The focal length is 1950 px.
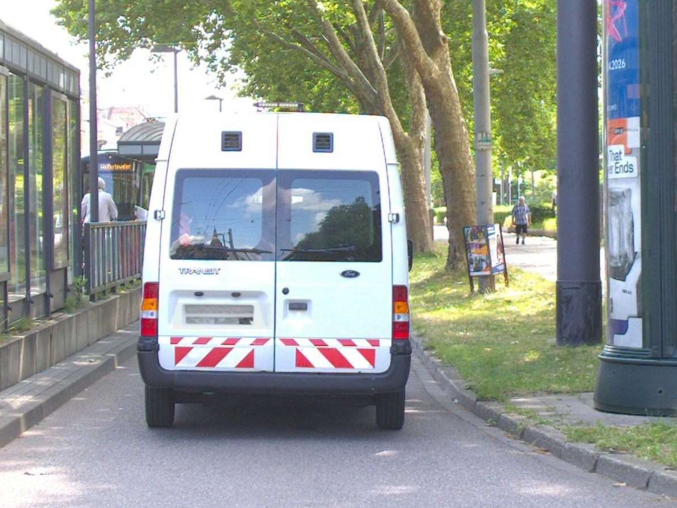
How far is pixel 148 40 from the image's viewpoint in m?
59.3

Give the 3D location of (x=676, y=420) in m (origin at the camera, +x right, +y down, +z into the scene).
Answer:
(2.43, 1.19, 14.04)

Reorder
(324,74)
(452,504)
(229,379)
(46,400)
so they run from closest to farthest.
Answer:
1. (452,504)
2. (229,379)
3. (46,400)
4. (324,74)

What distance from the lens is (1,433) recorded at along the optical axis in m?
13.1

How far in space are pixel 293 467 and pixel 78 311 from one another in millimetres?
8892

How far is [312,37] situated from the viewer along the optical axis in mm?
64770

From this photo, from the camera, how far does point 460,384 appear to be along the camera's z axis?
60.7ft

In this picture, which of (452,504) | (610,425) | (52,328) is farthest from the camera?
(52,328)

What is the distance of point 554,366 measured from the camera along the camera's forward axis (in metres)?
19.5

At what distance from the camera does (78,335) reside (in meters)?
19.6

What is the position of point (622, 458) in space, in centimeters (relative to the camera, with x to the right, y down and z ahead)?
(174, 124, 1195)

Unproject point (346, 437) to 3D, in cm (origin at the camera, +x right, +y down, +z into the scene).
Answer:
(6, 132, 1413)

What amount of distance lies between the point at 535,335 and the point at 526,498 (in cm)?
1365

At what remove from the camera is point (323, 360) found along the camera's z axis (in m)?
13.1

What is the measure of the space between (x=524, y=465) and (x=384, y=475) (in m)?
1.09

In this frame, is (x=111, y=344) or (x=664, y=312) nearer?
(x=664, y=312)

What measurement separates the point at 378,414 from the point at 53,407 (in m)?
2.77

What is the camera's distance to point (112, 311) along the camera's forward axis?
73.7 feet

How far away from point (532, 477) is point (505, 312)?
17.5 metres

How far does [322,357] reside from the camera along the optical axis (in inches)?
515

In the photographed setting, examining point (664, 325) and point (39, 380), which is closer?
point (664, 325)

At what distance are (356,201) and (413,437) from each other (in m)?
2.49

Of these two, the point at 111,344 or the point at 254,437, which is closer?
the point at 254,437
